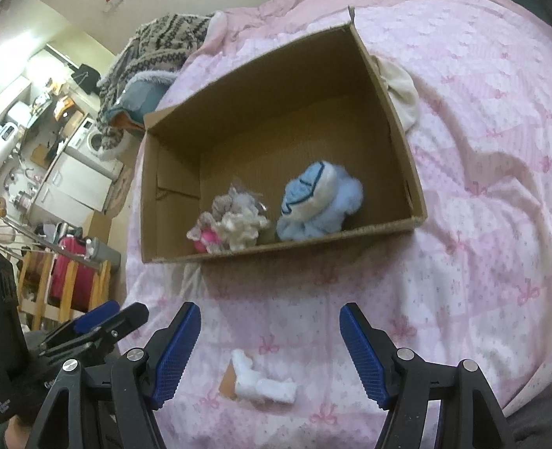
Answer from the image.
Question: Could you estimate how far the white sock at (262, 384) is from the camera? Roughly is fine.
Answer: Judging by eye, the white sock at (262, 384) is 17 cm from the camera.

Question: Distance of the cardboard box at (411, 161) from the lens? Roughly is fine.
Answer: In this image, the depth of the cardboard box at (411, 161) is roughly 13 cm.

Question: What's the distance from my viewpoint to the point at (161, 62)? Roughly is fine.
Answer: Along the camera's viewing axis, the point at (161, 62) is 59 cm out.

